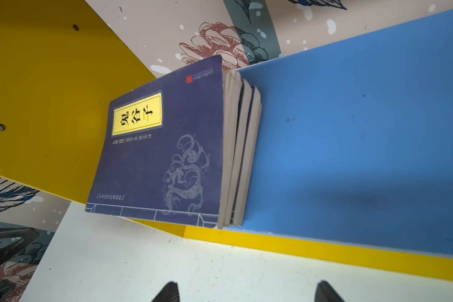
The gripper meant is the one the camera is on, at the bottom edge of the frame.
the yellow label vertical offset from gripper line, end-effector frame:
up by 3.6 cm
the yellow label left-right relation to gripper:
left
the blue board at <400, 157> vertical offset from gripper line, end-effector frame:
up by 2.7 cm
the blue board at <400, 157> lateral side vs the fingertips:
right
